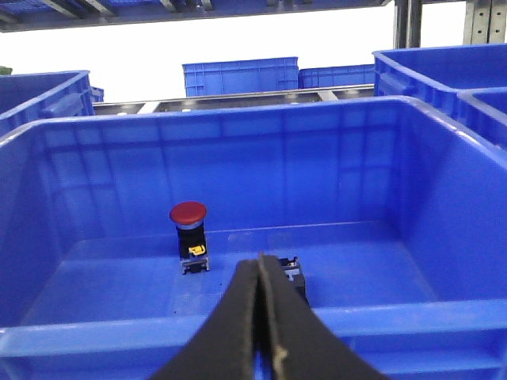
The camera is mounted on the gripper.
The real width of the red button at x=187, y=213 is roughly 4 centimeters.
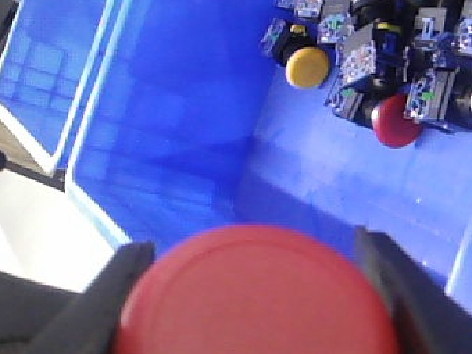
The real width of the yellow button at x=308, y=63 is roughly 4 centimeters.
